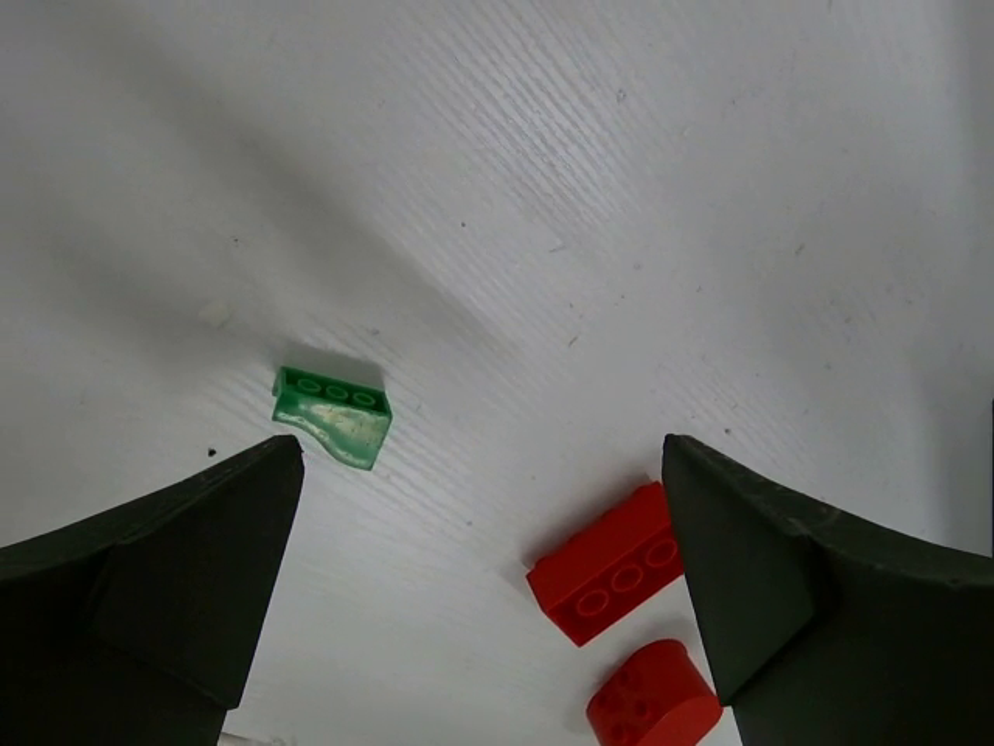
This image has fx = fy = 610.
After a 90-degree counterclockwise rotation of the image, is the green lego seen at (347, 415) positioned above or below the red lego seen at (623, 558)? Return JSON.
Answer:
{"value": "below"}
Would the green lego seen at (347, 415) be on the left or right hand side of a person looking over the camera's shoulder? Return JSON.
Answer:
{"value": "left"}
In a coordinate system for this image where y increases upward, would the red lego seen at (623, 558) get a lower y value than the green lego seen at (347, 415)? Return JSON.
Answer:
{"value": "yes"}
